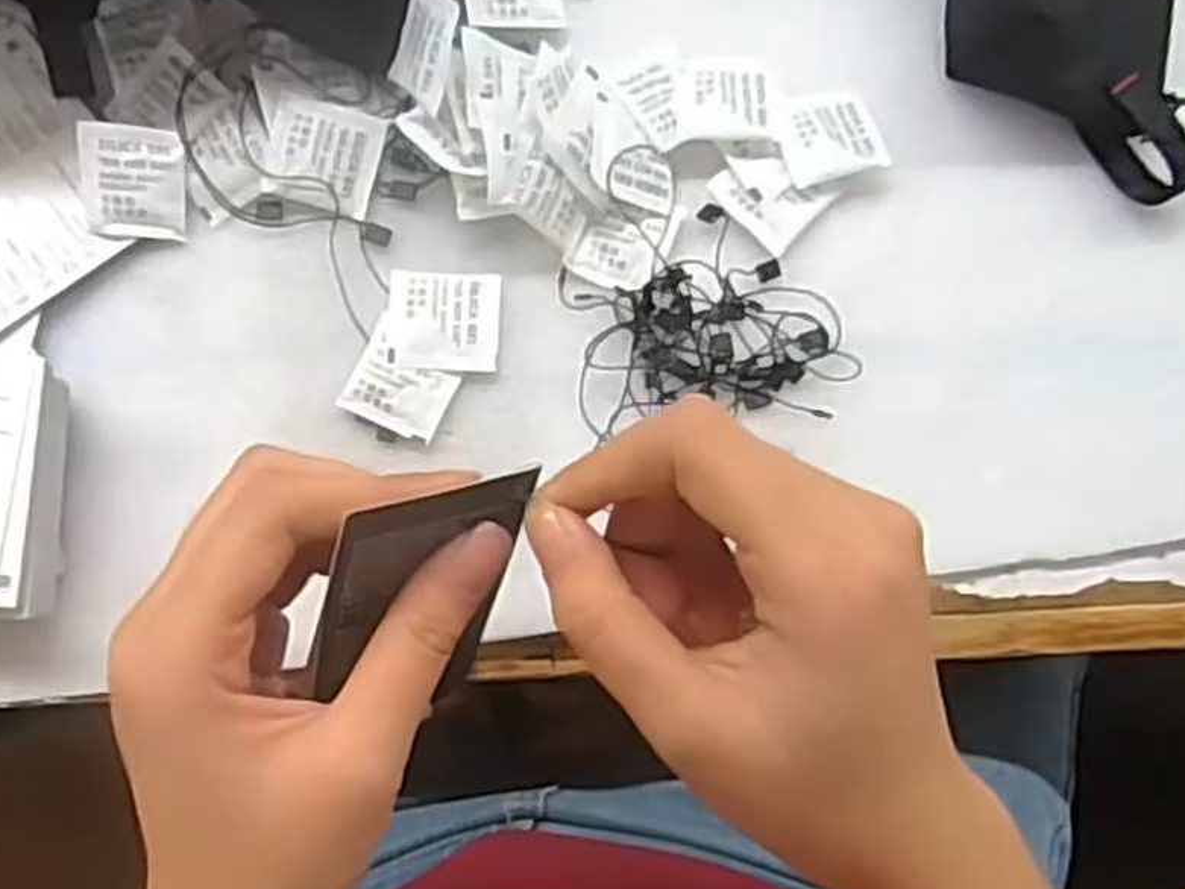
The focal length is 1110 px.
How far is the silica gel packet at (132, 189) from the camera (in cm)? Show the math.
Endpoints: (132, 125), (132, 242)
Actual size ≈ 4.5 cm
Apparent size = 242 - 125 = 117 px
Depth = focal length × actual size / apparent size = 1110 × 4.5 / 117 = 42.7 cm
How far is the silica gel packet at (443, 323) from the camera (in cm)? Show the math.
Endpoints: (383, 323), (501, 323)
Actual size ≈ 4.5 cm
Apparent size = 501 - 383 = 118 px
Depth = focal length × actual size / apparent size = 1110 × 4.5 / 118 = 42.3 cm
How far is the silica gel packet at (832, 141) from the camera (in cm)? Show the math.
Endpoints: (780, 153), (874, 121)
Actual size ≈ 3.9 cm
Apparent size = √((874 - 780)² + (153 - 121)²) = 99 px
Depth = focal length × actual size / apparent size = 1110 × 3.9 / 99 = 43.7 cm
